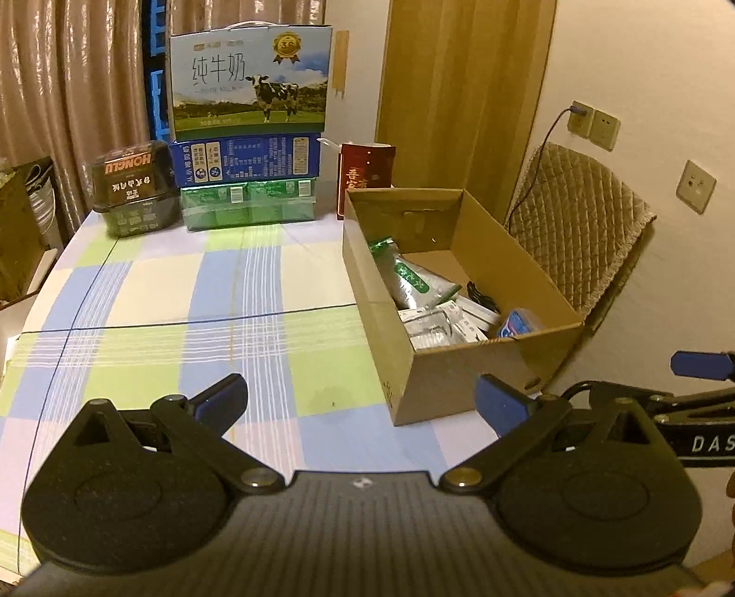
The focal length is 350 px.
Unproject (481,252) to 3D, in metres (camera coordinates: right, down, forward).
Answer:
(0.186, -0.074, 0.547)

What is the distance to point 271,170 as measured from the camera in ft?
1.97

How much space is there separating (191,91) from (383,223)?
0.41 m

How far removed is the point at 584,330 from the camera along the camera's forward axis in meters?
0.83

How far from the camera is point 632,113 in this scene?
0.56 metres

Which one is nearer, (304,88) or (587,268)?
(304,88)

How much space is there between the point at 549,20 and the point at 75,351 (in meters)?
1.33

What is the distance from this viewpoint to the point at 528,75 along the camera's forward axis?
777 mm

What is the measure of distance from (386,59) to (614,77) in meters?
0.58

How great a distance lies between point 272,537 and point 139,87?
172.0cm

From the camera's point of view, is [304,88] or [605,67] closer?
[304,88]

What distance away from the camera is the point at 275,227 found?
2.173 feet

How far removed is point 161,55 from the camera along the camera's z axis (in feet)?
3.47

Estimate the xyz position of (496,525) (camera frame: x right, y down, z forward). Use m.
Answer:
(0.022, 0.039, 0.047)

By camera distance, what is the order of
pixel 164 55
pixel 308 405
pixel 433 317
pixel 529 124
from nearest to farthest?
pixel 308 405
pixel 433 317
pixel 529 124
pixel 164 55

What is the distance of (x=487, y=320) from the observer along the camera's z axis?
0.45 metres

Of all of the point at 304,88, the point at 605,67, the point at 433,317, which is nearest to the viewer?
the point at 433,317

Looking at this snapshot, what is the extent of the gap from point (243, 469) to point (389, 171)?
0.63 meters

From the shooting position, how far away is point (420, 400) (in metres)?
0.34

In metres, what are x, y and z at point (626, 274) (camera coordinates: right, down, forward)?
(0.629, -0.055, 0.674)

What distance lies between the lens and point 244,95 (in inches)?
19.20

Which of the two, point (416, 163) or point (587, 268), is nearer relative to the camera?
point (587, 268)

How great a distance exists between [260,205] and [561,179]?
74.9cm
